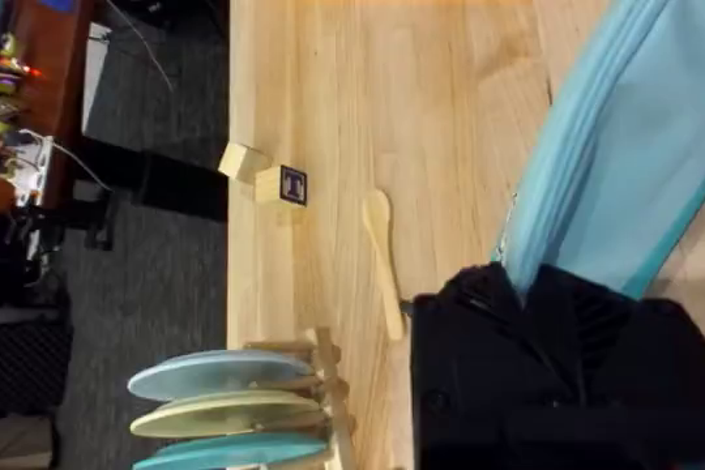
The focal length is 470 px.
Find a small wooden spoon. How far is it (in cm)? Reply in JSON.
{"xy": [381, 261], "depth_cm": 34.1}
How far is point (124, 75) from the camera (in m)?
2.640
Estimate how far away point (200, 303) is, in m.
1.918
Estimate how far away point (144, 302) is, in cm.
215.8
